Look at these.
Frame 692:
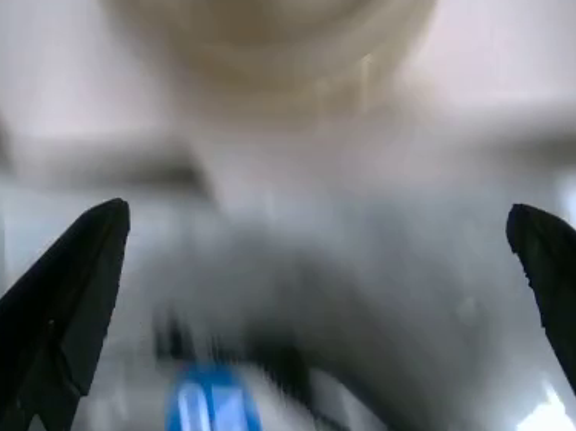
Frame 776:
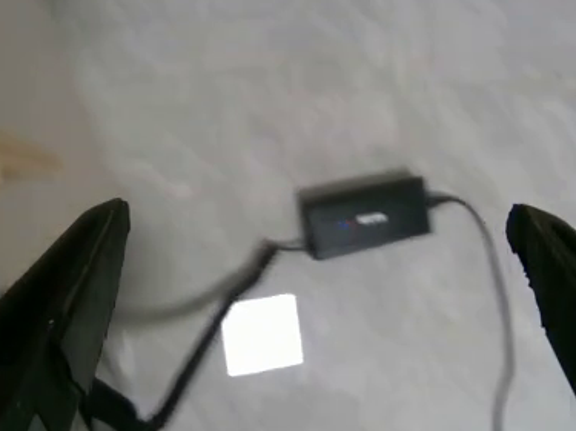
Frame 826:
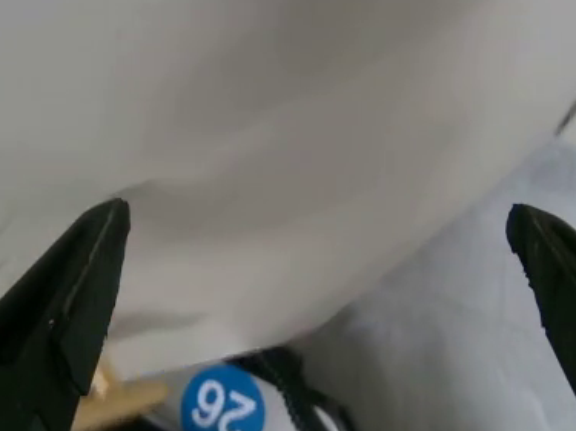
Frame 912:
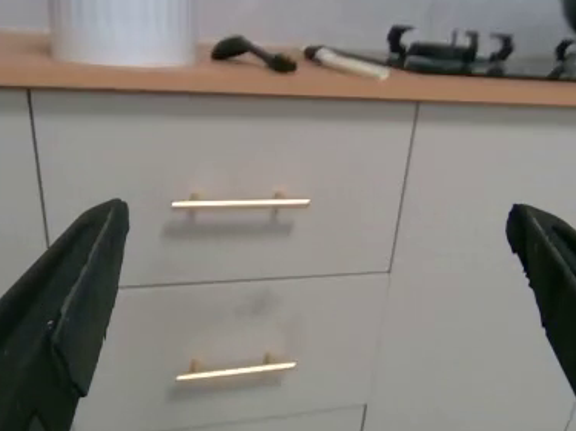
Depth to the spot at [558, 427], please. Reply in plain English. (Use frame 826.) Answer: About 66.4 cm from the camera.
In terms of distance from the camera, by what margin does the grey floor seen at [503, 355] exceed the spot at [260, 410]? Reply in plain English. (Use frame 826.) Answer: Close to 16.6 cm.
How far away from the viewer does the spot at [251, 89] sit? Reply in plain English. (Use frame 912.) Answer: Looks like 52.4 cm.
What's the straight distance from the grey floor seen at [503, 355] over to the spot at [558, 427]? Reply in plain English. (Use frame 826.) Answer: Looks like 11.2 cm.
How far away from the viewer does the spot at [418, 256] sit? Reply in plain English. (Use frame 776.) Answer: Close to 87.7 cm.
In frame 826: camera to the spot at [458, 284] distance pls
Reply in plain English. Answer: Maybe 72.6 cm.
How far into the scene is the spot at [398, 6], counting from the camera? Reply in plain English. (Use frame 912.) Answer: Roughly 112.6 cm from the viewpoint.
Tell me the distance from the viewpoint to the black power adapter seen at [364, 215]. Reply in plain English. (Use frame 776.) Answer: It's about 81.3 cm away.
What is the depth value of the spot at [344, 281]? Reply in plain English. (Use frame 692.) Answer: It's 65.7 cm away.
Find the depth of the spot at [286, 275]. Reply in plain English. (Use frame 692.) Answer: 68.2 cm, roughly.
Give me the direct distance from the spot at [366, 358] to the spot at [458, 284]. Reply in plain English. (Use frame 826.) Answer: It's about 17.3 cm.
